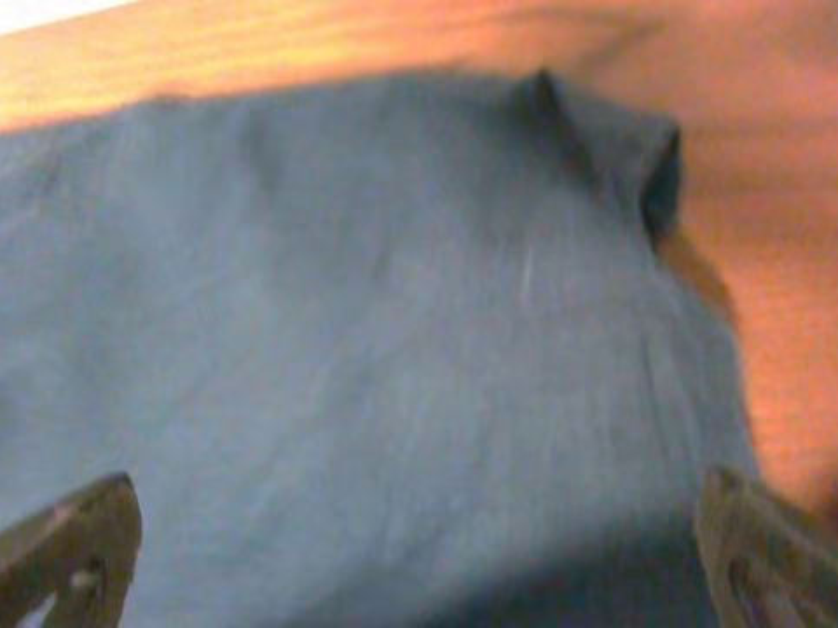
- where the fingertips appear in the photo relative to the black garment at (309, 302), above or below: below
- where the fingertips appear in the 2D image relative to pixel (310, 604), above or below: above
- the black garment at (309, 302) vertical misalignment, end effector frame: down by 2.9 centimeters
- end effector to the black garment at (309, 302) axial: 15.7 centimeters
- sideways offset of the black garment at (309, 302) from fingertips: left by 4.6 centimeters
